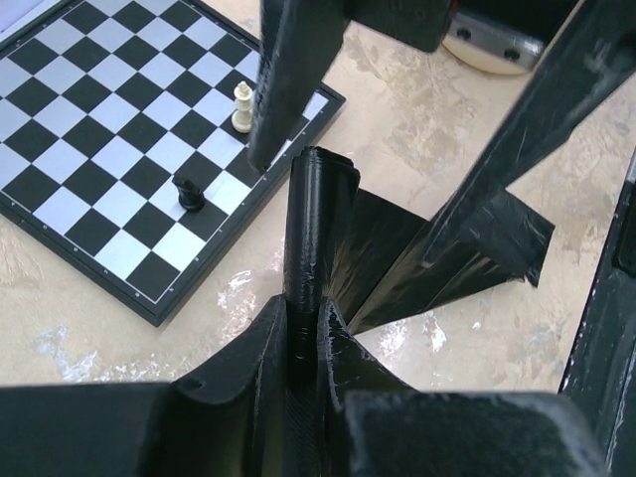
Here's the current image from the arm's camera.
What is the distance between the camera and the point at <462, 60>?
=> That's 51.8 cm.
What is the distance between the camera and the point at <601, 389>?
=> I'd say 41.1 cm.
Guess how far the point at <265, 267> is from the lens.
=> Roughly 39.4 cm.
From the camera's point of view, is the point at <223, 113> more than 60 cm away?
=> no
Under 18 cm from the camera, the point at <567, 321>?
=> no
